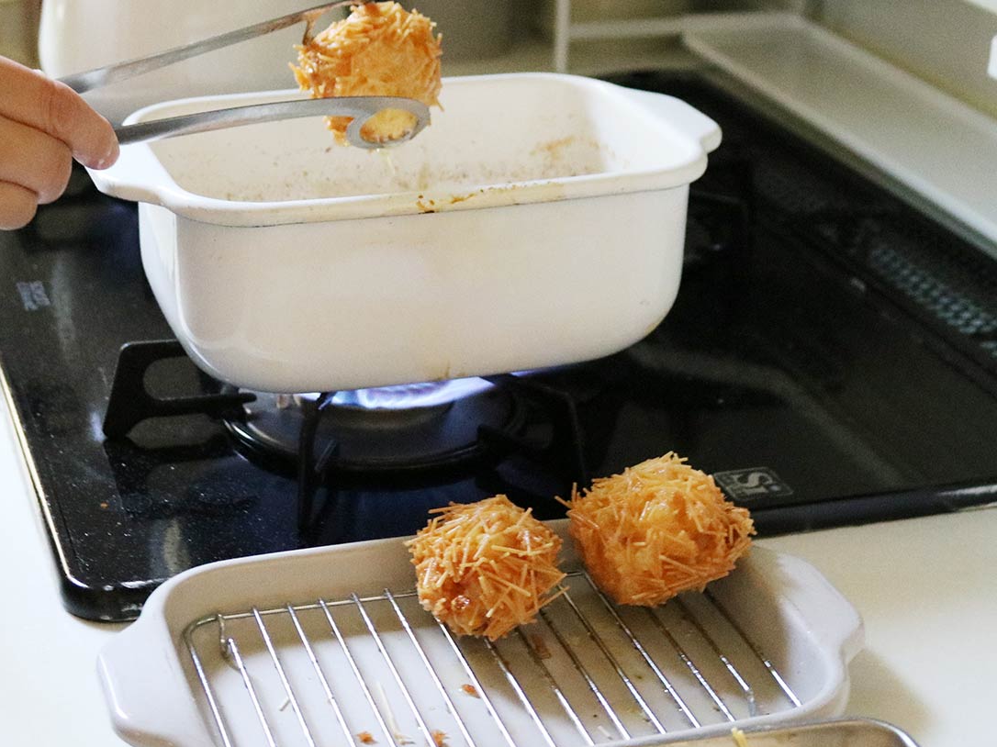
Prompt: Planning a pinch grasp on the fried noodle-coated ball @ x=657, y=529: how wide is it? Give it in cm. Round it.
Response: 6 centimeters

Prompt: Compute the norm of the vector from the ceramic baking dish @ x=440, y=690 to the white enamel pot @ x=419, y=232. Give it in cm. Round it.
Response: 16 centimeters

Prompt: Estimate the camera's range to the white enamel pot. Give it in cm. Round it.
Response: 73 centimeters

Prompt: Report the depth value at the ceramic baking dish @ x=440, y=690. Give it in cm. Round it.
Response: 68 centimeters

